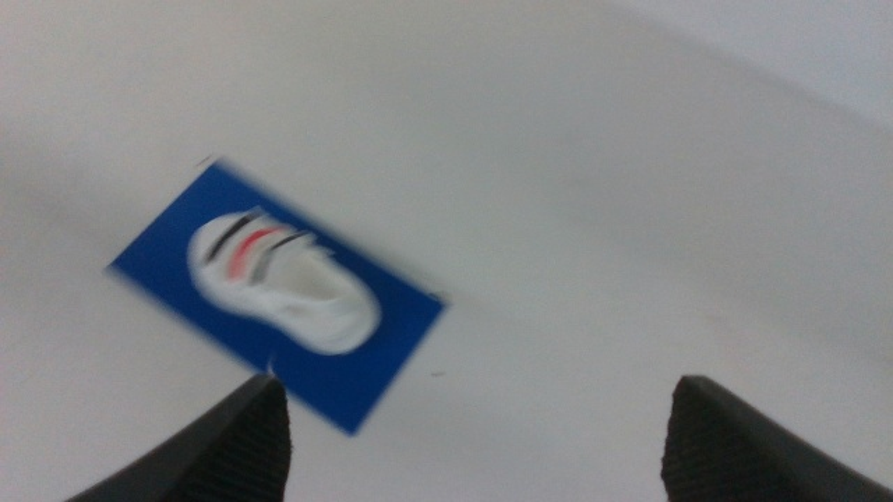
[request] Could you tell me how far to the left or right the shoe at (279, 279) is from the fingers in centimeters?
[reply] The arm's lateral step to align the jaws with the shoe at (279, 279) is 10.0cm left.
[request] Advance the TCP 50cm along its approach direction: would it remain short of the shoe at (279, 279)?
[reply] Nope.
